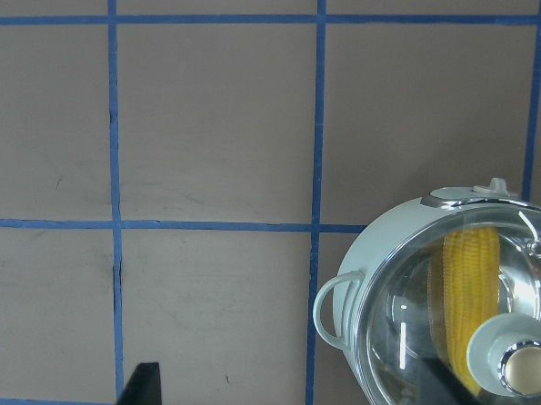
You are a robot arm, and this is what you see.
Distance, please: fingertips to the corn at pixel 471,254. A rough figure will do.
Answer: 313 mm
